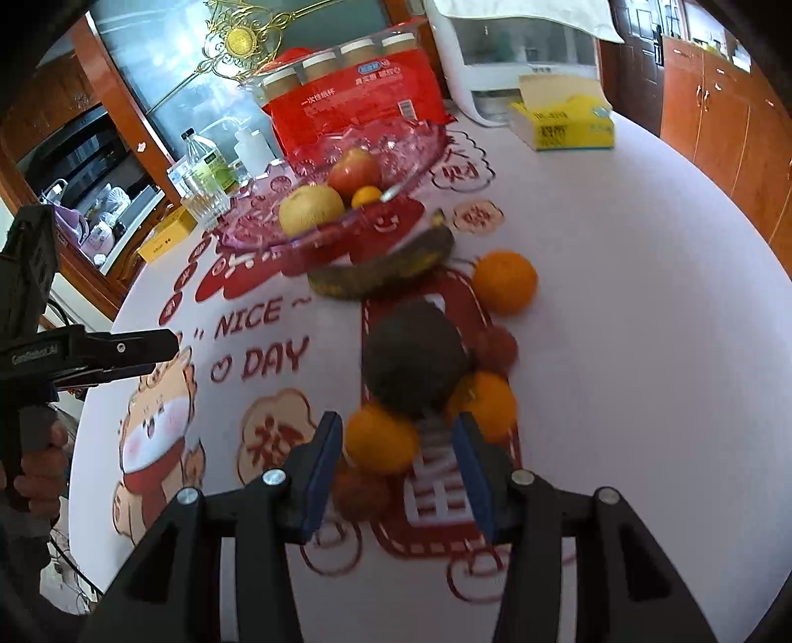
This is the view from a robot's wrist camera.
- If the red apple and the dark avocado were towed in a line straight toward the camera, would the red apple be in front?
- no
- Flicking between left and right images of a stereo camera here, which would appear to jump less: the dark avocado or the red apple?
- the red apple
